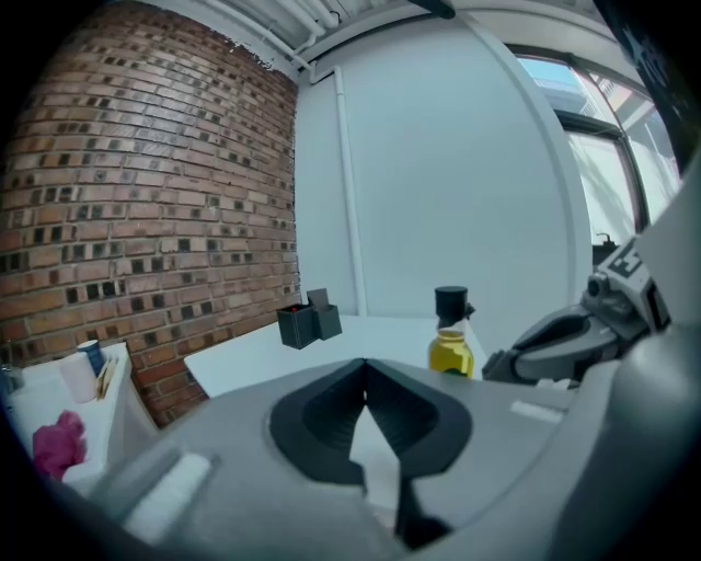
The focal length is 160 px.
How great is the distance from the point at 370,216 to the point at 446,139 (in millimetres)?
449

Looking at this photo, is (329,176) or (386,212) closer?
(386,212)

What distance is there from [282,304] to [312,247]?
0.33 m

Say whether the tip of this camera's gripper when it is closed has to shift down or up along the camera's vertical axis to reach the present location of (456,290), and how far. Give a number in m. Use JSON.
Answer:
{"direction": "up", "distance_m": 0.041}

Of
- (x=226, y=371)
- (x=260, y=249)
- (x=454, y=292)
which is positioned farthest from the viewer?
(x=260, y=249)

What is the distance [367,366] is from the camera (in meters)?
0.10

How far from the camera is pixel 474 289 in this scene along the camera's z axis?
0.53 m

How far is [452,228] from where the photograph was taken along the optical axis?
53.9 centimetres

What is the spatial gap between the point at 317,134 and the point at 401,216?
702 millimetres

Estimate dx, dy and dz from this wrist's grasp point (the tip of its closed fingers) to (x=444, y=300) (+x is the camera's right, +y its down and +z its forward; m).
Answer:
(0.074, -0.032, 0.033)

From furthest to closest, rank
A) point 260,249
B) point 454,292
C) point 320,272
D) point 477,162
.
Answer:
point 320,272 > point 260,249 > point 477,162 > point 454,292

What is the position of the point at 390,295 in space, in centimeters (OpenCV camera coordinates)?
(14.3, 7.2, 67.7)

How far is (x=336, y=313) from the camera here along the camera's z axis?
21.35 inches

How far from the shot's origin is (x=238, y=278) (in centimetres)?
59.9

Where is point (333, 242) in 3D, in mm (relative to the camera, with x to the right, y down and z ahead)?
(-107, -168, 767)

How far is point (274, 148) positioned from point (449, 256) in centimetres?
101.4

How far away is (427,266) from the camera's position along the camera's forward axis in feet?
1.96

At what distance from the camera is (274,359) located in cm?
38.7

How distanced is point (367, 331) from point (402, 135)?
80.9cm

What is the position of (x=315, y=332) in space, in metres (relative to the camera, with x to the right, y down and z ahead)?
(-0.127, 0.173, 0.502)

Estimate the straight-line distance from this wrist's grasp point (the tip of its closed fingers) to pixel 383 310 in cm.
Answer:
60.3

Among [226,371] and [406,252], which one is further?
[406,252]

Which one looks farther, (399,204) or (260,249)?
(260,249)

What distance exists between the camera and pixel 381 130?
0.59 meters

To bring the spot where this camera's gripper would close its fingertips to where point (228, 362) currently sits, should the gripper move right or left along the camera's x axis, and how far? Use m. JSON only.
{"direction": "left", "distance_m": 0.360}

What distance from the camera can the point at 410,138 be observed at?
21.66 inches
